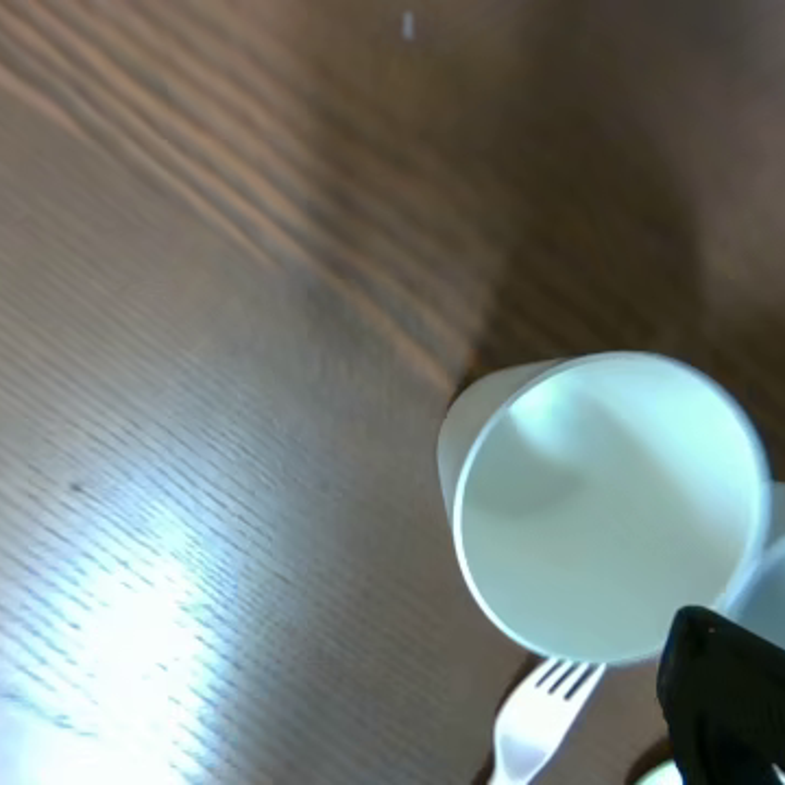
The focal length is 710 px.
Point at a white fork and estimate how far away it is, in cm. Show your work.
Pixel: (548, 698)
Edges: (506, 699), (563, 735)
Span in the image = sqrt((563 - 506)^2 + (735 - 699)^2) = 67 px
Physical span: about 2.7 cm
Distance = focal length * physical span / span in the image = 710 * 2.7 / 67 = 28.6 cm
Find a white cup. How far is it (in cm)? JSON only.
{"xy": [600, 450], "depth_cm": 25.1}
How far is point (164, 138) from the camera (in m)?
0.244
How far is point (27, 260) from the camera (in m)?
0.248
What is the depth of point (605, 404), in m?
0.241
